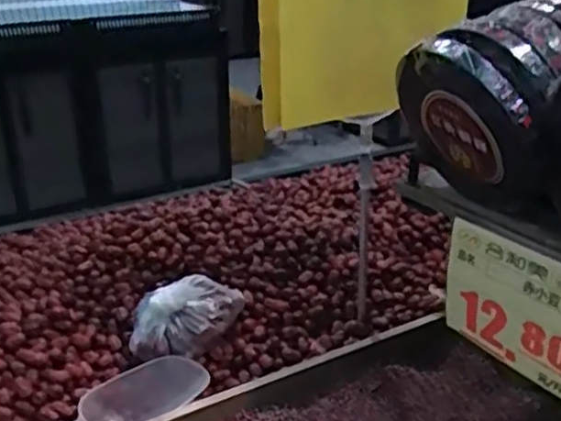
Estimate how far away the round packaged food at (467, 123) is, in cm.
74.8
